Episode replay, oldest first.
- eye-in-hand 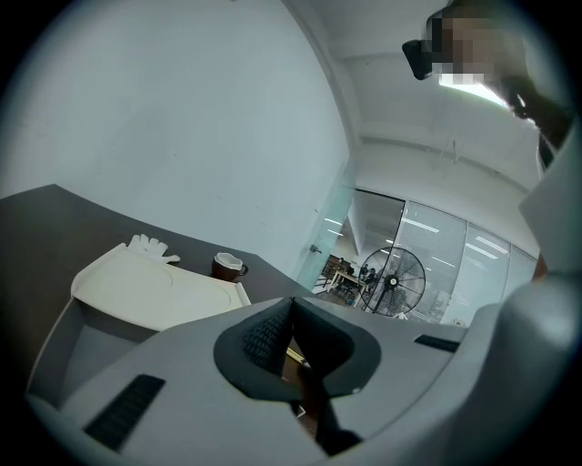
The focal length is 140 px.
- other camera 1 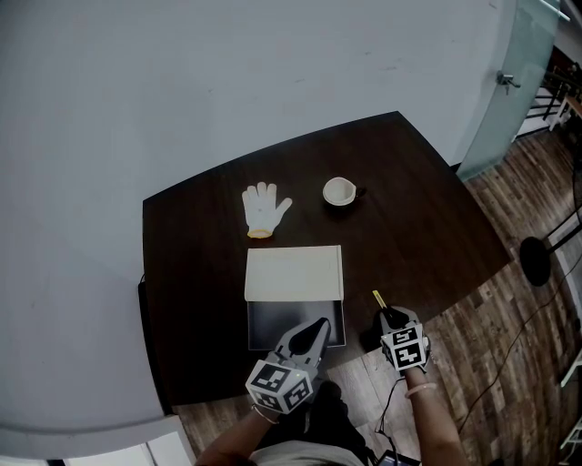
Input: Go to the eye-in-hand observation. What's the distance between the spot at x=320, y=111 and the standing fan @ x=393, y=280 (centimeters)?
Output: About 203.2 cm
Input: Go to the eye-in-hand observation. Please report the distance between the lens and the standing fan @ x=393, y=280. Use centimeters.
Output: About 138.0 cm
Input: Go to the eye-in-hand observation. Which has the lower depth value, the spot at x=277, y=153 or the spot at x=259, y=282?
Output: The spot at x=259, y=282
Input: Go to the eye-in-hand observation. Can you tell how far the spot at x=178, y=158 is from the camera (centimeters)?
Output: About 47.4 cm
